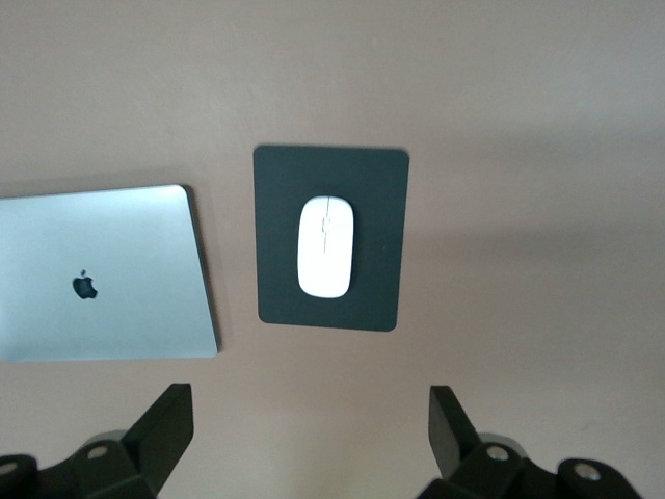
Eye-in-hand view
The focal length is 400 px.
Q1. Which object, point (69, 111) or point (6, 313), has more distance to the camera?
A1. point (6, 313)

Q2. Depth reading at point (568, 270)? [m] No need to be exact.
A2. ~0.44m

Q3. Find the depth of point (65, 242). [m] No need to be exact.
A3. ~0.47m

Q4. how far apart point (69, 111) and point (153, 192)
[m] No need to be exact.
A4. ~0.12m

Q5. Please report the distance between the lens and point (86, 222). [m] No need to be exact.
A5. ~0.46m

